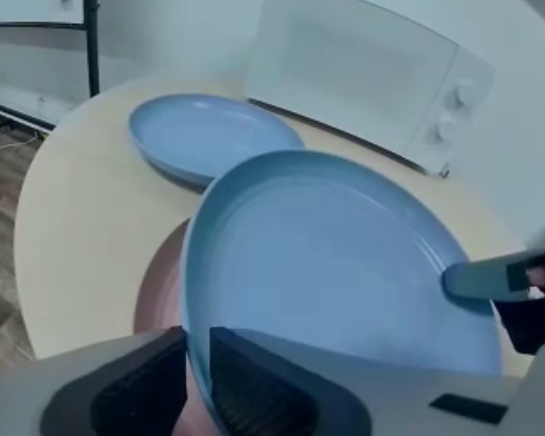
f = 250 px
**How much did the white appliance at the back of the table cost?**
Can't tell from the photo

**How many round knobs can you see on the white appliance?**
There are two round knobs.

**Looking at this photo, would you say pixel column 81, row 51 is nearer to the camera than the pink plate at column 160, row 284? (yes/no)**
No.

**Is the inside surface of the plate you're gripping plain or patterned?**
Plain

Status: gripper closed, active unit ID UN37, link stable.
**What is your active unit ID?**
UN37

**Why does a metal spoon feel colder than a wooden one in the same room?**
Metal conducts heat away from your hand faster than wood does.

